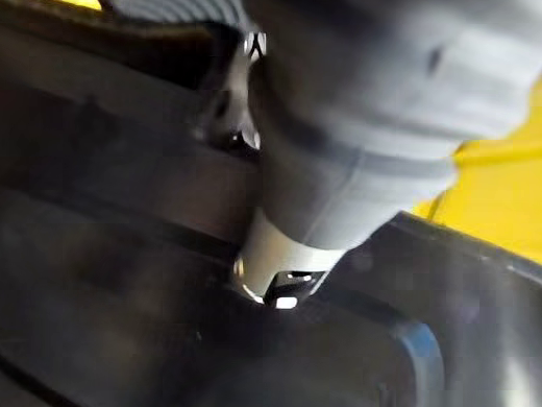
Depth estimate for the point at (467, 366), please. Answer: Depth: 15.8 centimeters.
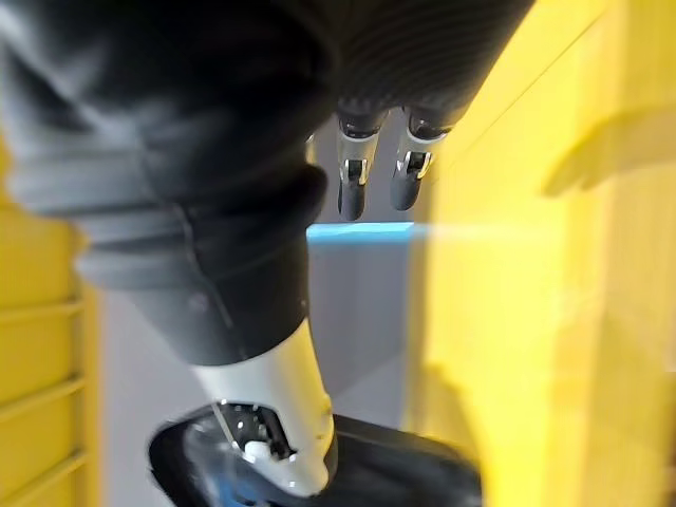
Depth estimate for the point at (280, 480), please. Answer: Depth: 11.0 centimeters.
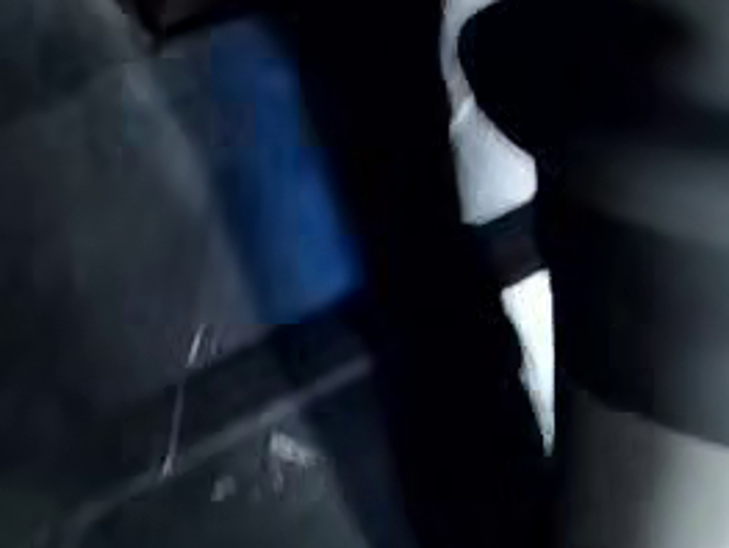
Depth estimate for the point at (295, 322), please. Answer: Depth: 10.5 centimeters.
